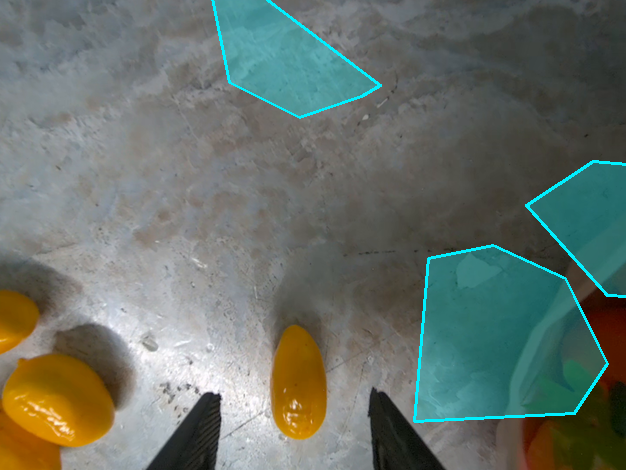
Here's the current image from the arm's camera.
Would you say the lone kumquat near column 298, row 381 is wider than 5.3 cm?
No.
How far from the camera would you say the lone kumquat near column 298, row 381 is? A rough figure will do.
11 cm.
